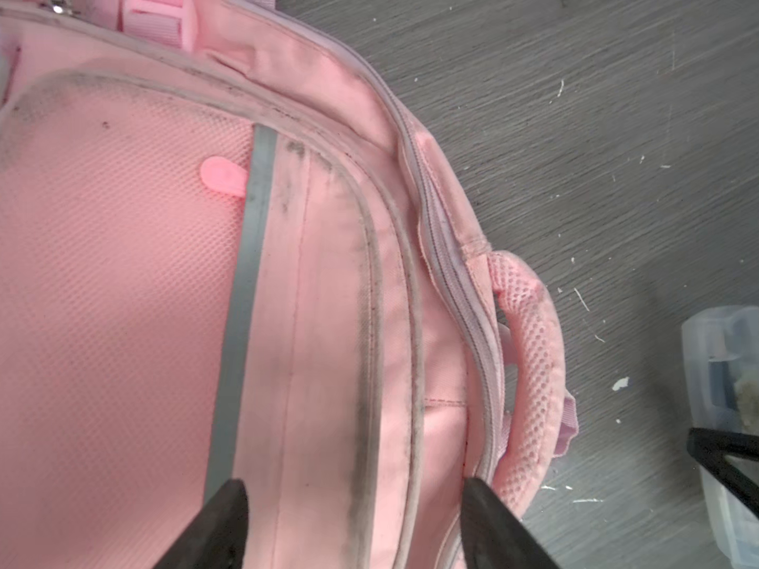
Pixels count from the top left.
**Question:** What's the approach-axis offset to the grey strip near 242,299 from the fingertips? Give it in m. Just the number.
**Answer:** 0.061

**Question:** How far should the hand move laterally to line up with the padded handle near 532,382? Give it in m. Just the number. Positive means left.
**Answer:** -0.085

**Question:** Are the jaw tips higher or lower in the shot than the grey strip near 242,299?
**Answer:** lower

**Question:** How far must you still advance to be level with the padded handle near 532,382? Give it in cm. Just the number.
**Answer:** 6.6

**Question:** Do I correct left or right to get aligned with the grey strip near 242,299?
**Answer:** left

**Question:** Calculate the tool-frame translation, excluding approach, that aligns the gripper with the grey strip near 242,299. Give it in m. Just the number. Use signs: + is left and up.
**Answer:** 0.039, 0.028

